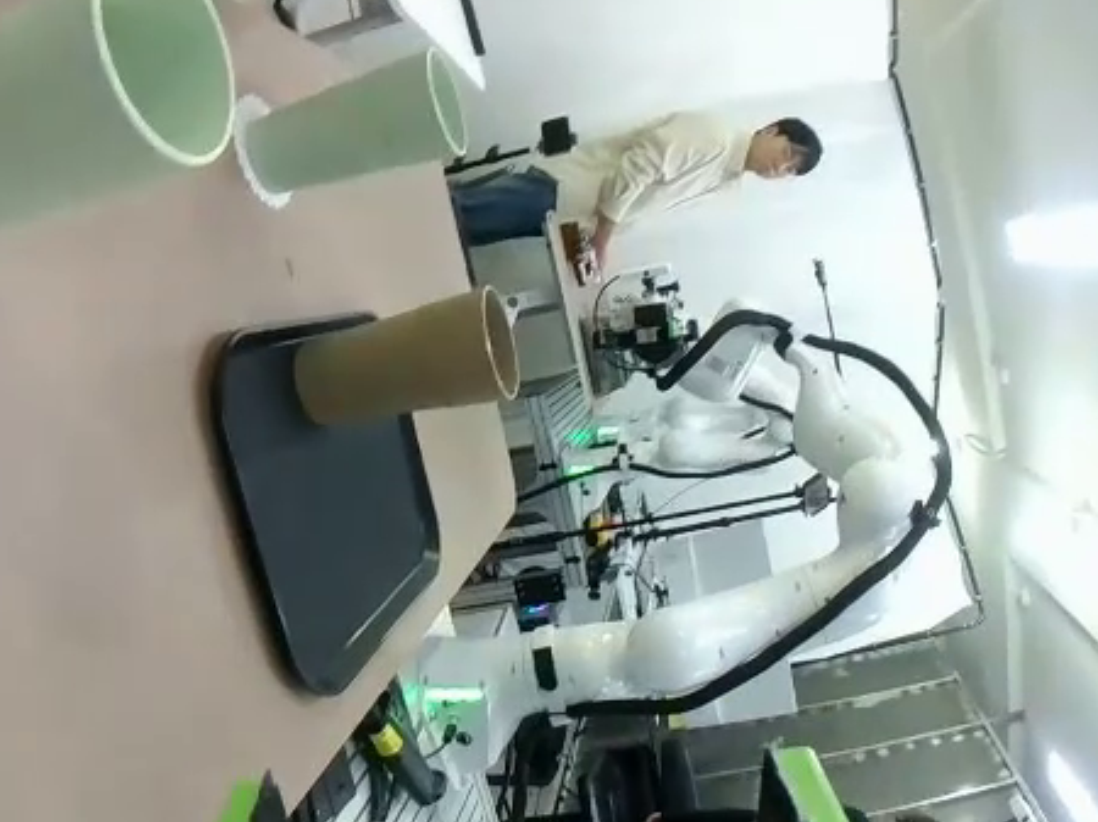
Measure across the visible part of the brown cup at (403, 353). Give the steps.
Physical size: about 6.9 cm
Edges: (398, 316), (412, 410)
Apparent size = sqrt((412 - 398)^2 + (410 - 316)^2) = 95 px
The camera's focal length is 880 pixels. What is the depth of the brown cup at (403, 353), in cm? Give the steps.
Depth = focal length * physical size / apparent size = 880 * 6.9 / 95 = 63.9 cm
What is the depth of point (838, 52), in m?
3.12
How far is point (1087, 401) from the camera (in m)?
3.10
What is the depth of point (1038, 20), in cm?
272.3
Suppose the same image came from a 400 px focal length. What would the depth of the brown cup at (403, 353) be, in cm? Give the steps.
Depth = focal length * physical size / apparent size = 400 * 6.9 / 95 = 29.1 cm
